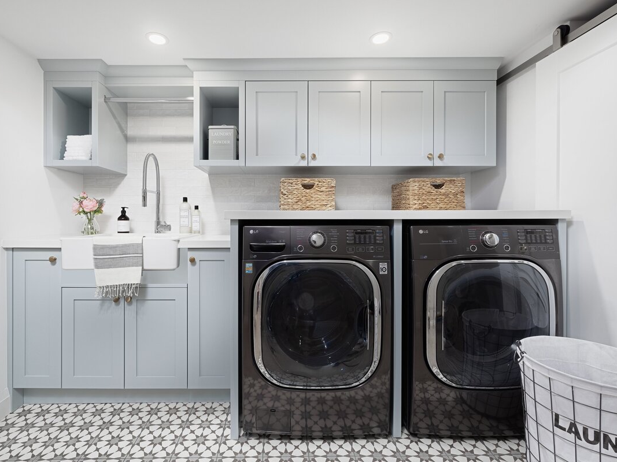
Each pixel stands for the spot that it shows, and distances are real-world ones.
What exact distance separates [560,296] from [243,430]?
1.65 meters

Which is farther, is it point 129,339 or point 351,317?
point 129,339

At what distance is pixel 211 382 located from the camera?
1758mm

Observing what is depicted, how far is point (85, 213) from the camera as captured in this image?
2.14 meters

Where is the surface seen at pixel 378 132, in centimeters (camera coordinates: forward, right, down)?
(205, 46, -65)

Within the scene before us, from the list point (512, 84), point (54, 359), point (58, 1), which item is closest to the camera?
point (58, 1)

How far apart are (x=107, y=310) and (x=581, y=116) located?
2686mm

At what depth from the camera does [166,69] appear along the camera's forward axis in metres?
2.07

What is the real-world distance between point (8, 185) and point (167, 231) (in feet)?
2.99

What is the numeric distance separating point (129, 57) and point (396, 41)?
164 centimetres

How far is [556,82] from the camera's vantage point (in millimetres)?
1693

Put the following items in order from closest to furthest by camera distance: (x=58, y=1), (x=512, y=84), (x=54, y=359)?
(x=58, y=1) → (x=54, y=359) → (x=512, y=84)

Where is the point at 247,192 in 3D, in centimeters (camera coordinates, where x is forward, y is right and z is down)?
(241, -47, -30)

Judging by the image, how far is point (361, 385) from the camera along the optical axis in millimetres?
1475

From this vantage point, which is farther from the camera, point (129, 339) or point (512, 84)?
point (512, 84)

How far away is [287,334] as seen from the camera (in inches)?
57.0

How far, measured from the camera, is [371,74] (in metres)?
2.01

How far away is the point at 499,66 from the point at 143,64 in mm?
2362

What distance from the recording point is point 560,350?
1353 mm

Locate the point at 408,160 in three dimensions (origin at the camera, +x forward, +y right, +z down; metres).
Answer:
(2.06, 0.66, -0.46)

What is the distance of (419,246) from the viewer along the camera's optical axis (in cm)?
145

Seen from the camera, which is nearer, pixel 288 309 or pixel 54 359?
pixel 288 309

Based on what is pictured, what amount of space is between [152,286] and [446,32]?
2.14 m
